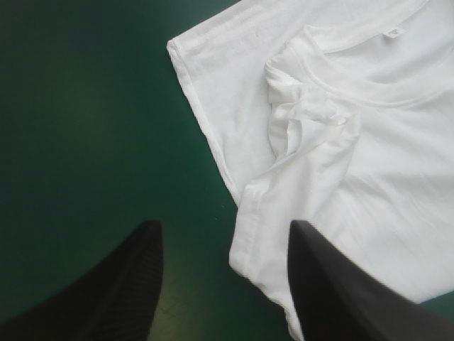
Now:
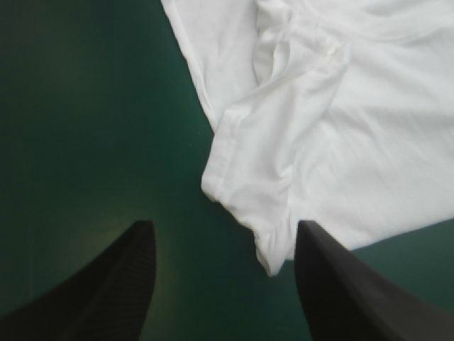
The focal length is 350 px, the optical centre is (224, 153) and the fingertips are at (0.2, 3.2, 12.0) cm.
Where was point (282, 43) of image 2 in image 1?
[294, 120]
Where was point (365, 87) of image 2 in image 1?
[378, 154]
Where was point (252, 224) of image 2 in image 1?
[281, 301]
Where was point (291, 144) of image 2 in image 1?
[312, 217]
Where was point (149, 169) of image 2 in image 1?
[178, 245]
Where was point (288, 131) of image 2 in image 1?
[307, 204]
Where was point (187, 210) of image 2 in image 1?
[217, 286]
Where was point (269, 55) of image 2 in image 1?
[283, 130]
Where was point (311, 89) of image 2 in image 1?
[326, 163]
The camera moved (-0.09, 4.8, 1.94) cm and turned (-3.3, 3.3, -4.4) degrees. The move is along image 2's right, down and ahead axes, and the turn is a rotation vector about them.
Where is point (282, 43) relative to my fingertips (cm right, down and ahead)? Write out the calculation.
Match in image 1: (294, 120)
Lens distortion: small
With the camera's turn undone = (294, 120) rotated by (3.3, -3.3, 4.4) degrees = (277, 105)
Shift in y = 105 - 43 = 62 px
Pixels from centre = 105 - 153 = -48 px
Depth = (focal length × move down - pixels from centre × move ahead) / shift = (350 × 4.8 - (-48) × 1.94) / 62 = (1680 - (-93.12)) / 62 = 1773.12 / 62 = 28.6 cm
Right of the camera = (x - centre x) × depth / focal length = (282 - 224) × 28.6 / 350 = 4.7 cm
Down from the camera = (y - centre y) × depth / focal length = (43 - 153) × 28.6 / 350 = -9.0 cm
Offset = (right, down, depth) - fingertips = (4.7, -9.0, 28.6) - (0.2, 3.2, 12.0) = (4.5, -12.2, 16.6) cm
Would closing now pinch that exact spot? no
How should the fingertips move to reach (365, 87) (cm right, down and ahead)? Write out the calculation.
Match in image 1: (378, 154)
Lens distortion: small
With the camera's turn undone = (378, 154) rotated by (3.3, -3.3, 4.4) degrees = (355, 145)
Shift in y = 145 - 87 = 58 px
Pixels from centre = 145 - 153 = -8 px
Depth = (focal length × move down - pixels from centre × move ahead) / shift = (350 × 4.8 - (-8) × 1.94) / 58 = (1680 - (-15.52)) / 58 = 1695.52 / 58 = 29.2 cm
Right of the camera ≈ 11.7 cm
Down from the camera ≈ -5.4 cm
Offset = (right, down, depth) - fingertips = (11.7, -5.4, 29.2) - (0.2, 3.2, 12.0) = (11.5, -8.6, 17.2) cm
Would closing now pinch that exact spot? no
